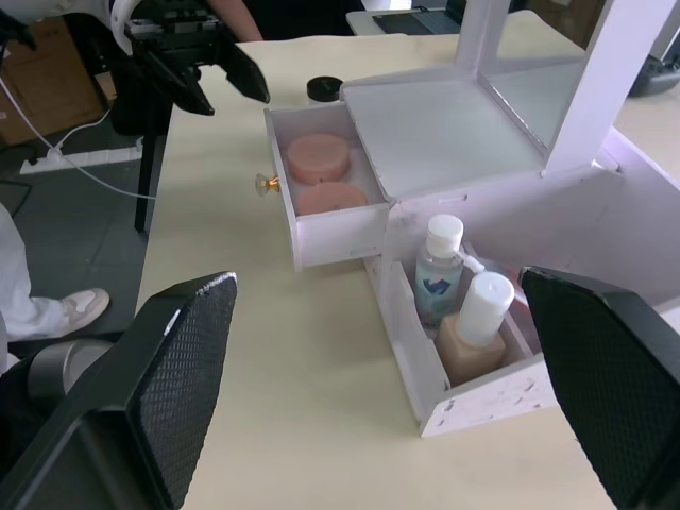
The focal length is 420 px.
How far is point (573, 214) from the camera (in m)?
0.33
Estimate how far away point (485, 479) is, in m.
0.27
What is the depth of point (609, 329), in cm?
7.1
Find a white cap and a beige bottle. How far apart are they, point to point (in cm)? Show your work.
White cap: pixel (490, 296), depth ≈ 22.8 cm
Beige bottle: pixel (471, 347), depth ≈ 25.3 cm
Offset across the image ≈ 3.4 cm
Depth offset = 25.3 - 22.8 = 2.5 cm
Total distance = sqrt(offset across the image^2 + depth offset^2) = sqrt(3.4^2 + 2.5^2) = 4.2 cm
